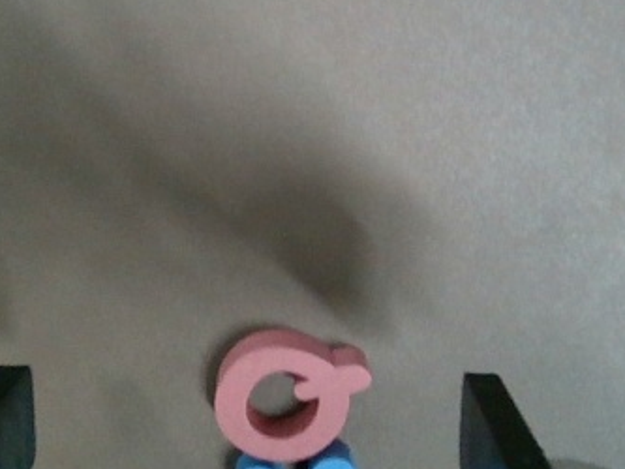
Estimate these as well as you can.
What's the distance from the claw tips to the pink rounded letter, in mm? Reply in plain English.
The gap between the jaw tips and the pink rounded letter is about 22 mm.
